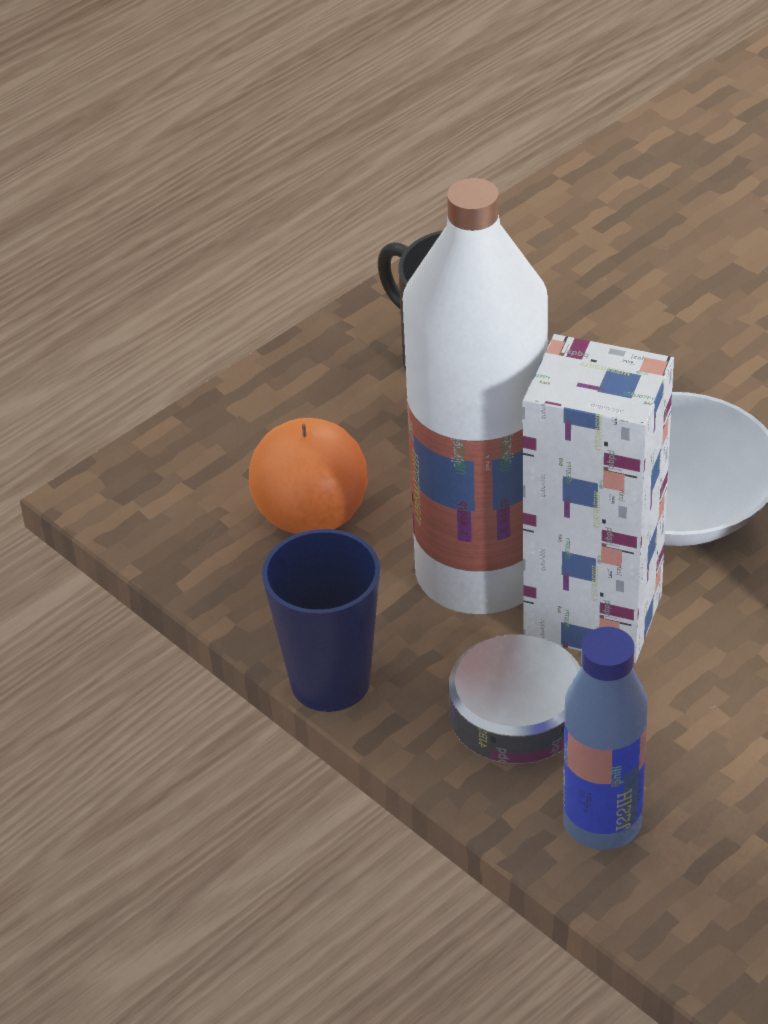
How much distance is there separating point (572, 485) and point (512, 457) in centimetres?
5.3

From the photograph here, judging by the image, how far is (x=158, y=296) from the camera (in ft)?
10.068

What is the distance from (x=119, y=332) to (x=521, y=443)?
5.015ft

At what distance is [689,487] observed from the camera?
1725 millimetres

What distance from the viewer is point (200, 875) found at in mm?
2427

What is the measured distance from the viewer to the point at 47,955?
2.366 metres

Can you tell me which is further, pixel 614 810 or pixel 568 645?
pixel 568 645

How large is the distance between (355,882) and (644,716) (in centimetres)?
101.4

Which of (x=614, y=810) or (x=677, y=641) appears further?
(x=677, y=641)

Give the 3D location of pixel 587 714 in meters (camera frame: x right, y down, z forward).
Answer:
(0.116, 0.116, 1.433)

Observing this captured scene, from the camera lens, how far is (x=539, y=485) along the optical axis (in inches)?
60.41

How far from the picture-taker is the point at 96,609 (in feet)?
8.825

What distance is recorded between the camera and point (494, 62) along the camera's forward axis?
3401 millimetres

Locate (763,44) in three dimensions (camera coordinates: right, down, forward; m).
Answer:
(0.320, -0.394, 2.114)

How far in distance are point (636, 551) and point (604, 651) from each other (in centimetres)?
14.4

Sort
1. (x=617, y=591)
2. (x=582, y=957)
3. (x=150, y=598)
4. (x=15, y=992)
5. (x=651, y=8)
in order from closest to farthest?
(x=582, y=957), (x=617, y=591), (x=150, y=598), (x=15, y=992), (x=651, y=8)

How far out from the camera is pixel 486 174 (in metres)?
3.220
